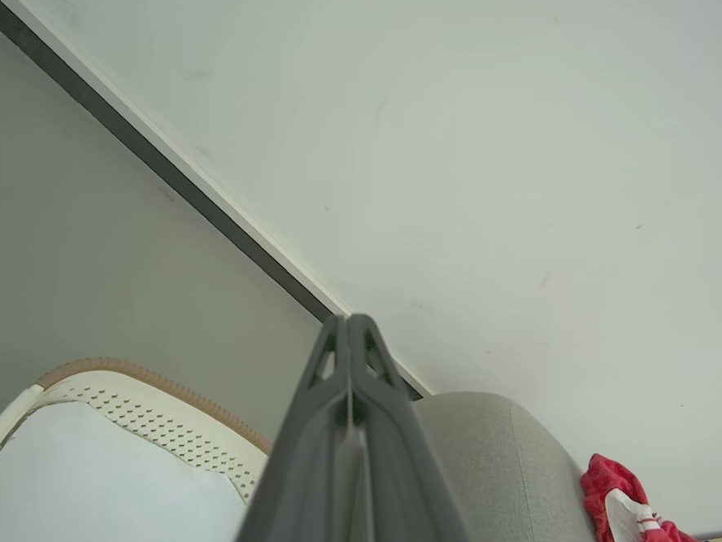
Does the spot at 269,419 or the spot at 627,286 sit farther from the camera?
The spot at 627,286
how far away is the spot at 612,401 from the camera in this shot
944mm
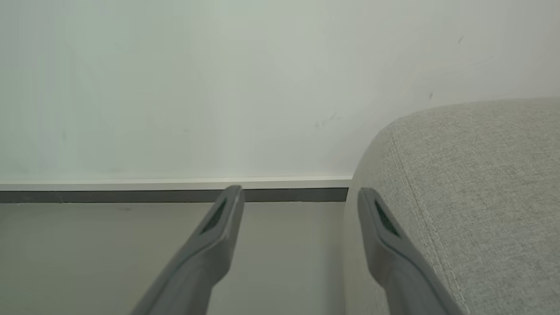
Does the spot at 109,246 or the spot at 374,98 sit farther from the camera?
The spot at 109,246
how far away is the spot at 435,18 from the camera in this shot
446mm
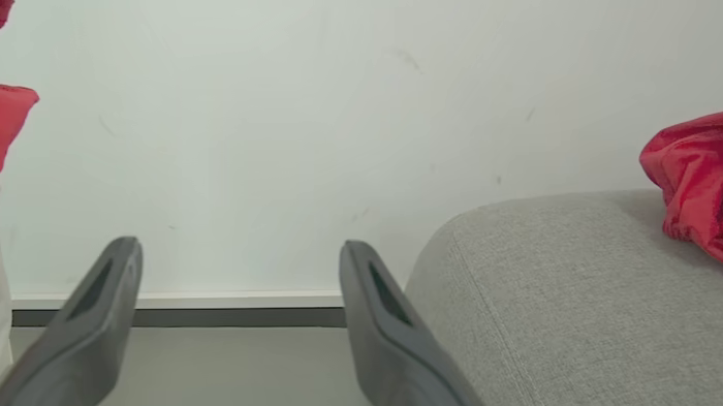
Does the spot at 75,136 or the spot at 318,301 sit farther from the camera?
The spot at 318,301
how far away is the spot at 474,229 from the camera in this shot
484mm
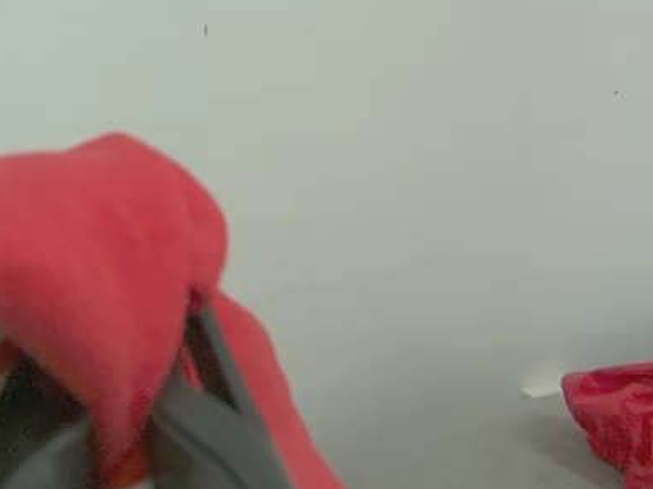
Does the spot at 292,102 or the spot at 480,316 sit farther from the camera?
The spot at 480,316
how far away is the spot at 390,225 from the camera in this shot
883mm
